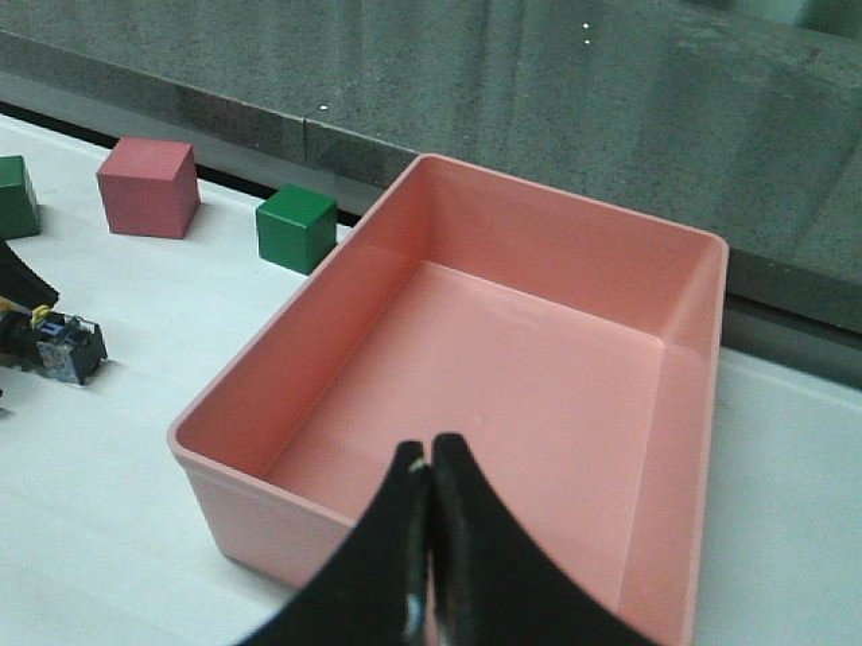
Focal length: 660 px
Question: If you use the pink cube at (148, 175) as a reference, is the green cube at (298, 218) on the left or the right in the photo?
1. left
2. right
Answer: 2. right

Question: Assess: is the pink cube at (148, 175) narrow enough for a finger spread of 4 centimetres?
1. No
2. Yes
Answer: 1. No

